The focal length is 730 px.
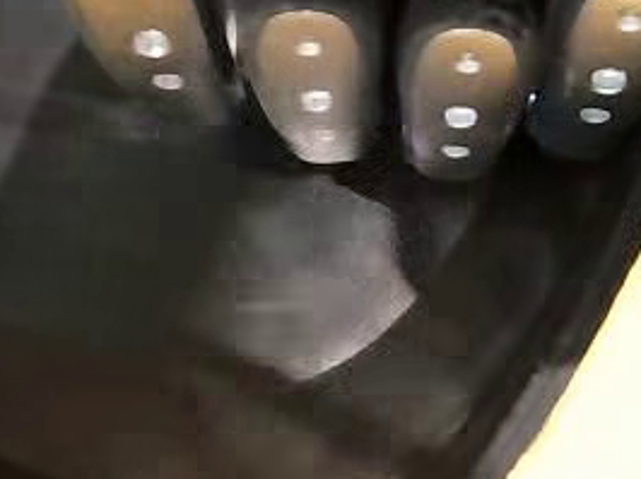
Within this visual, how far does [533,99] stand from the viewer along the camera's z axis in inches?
3.68

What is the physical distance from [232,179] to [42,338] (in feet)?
0.125

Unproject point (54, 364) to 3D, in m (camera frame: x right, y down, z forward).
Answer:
(-0.040, 0.019, 0.118)

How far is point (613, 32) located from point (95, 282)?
0.087 meters

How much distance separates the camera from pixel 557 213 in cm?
10.6

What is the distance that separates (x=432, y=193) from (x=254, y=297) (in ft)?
0.110

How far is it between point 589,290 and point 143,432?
0.222 feet

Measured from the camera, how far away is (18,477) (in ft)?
0.364

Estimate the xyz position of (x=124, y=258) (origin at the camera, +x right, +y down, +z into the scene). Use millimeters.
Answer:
(-32, 3, 123)

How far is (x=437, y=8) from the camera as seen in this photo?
0.264 ft

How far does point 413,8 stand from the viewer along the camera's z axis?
85mm

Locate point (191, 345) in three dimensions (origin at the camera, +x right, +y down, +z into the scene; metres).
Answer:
(-0.020, 0.016, 0.117)

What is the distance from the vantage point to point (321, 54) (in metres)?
0.086

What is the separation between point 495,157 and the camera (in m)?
0.103

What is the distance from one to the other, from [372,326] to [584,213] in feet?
0.121

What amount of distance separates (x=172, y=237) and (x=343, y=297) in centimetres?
3.0

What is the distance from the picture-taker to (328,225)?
0.121m

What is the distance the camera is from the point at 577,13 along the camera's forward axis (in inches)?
2.99
